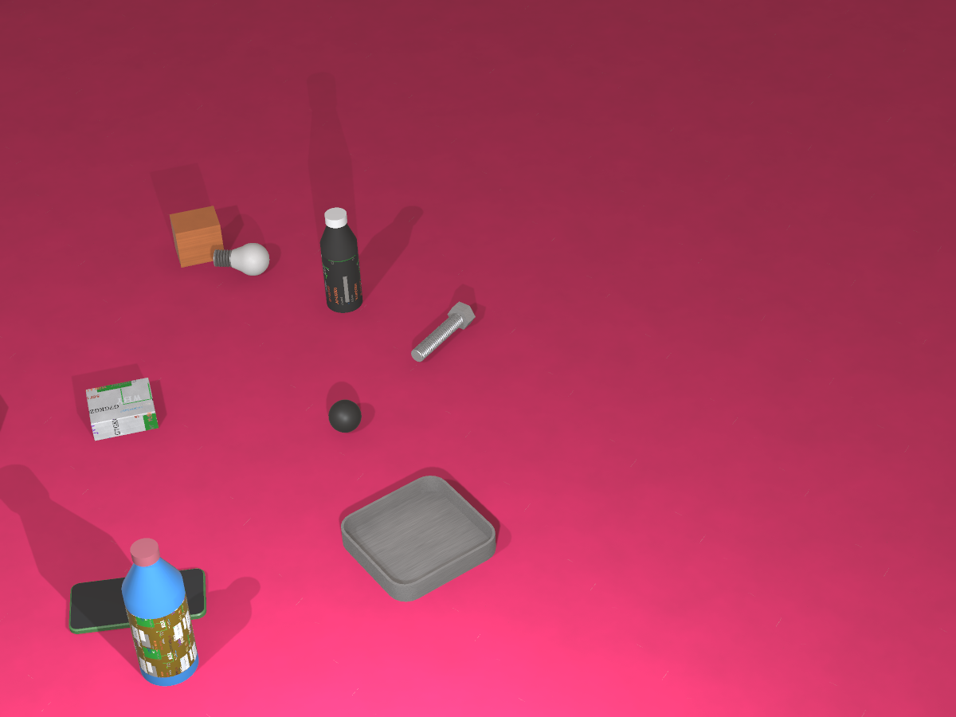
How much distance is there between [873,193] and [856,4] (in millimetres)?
578

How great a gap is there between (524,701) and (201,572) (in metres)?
0.43

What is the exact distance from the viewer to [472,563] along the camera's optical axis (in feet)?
7.04

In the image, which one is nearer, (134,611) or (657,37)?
(134,611)

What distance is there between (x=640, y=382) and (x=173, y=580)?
0.73 metres

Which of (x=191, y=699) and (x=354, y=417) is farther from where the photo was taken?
(x=354, y=417)

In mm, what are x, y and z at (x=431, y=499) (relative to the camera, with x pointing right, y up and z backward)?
(-58, -174, -2240)

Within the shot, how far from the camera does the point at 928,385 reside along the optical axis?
7.788ft

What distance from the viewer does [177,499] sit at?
2.26m

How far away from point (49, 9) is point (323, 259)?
1.05m

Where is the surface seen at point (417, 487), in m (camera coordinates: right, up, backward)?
(-0.075, -0.159, -2.237)

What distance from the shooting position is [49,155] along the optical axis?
287.1 cm

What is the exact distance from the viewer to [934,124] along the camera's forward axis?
2.85 meters

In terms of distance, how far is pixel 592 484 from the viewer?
2253 millimetres

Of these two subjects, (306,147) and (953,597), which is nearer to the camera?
(953,597)

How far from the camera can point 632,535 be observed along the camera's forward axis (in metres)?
2.18

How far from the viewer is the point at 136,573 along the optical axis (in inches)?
76.43
